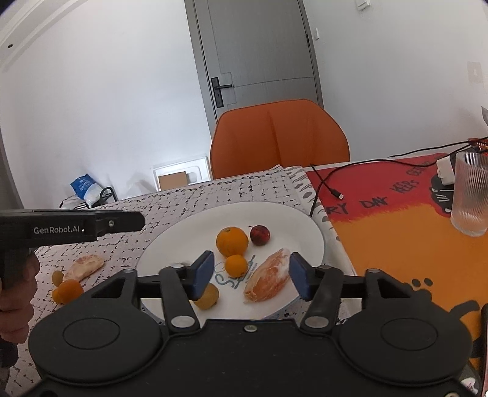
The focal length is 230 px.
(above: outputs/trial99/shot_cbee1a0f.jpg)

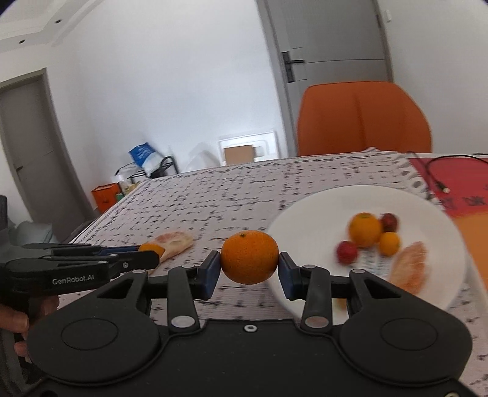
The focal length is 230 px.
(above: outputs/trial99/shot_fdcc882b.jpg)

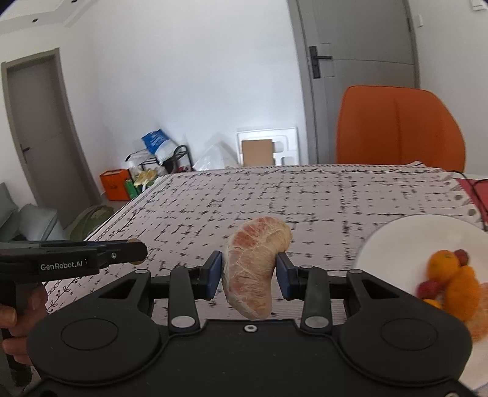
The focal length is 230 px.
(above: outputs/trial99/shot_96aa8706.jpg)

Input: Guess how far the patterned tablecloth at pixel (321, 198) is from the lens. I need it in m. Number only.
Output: 0.347
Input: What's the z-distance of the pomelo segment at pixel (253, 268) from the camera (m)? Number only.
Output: 0.117
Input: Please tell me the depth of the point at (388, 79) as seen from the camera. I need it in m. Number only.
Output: 1.196
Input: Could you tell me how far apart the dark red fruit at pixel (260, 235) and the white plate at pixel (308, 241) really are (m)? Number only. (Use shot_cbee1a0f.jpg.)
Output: 0.065
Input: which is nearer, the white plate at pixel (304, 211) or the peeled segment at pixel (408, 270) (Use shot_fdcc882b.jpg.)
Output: peeled segment
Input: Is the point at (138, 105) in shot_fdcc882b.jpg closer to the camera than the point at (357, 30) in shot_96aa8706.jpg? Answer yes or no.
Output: No
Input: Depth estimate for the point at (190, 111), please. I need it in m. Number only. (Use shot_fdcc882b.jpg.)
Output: 1.745
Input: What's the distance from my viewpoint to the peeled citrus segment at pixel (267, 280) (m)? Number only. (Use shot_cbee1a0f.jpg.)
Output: 0.203
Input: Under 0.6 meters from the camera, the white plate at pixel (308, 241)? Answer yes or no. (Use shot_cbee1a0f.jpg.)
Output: Yes
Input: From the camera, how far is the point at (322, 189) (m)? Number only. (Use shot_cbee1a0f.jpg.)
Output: 0.411
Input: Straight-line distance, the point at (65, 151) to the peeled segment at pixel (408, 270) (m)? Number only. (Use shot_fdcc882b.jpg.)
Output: 3.032
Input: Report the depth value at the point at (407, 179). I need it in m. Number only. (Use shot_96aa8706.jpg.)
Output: 0.352
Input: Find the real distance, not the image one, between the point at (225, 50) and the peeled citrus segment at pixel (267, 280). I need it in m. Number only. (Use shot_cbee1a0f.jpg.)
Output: 1.700
